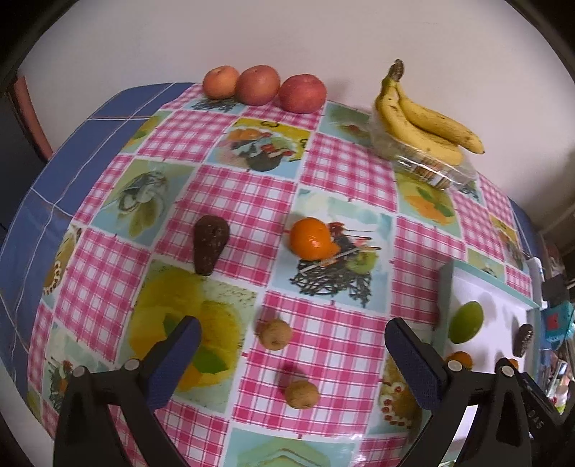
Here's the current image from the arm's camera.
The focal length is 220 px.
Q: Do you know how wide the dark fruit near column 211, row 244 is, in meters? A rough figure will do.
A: Something like 0.03 meters.
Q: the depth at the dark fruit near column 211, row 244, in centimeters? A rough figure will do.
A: It's roughly 18 centimeters from the lens.
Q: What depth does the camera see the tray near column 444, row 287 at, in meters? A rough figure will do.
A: About 0.20 meters.
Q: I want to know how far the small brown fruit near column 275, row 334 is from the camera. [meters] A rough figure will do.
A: That's 0.16 meters.
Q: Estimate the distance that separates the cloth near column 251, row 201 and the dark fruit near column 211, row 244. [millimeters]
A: I'd say 74 millimeters.
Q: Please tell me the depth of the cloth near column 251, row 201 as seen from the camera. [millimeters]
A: Around 230 millimeters.
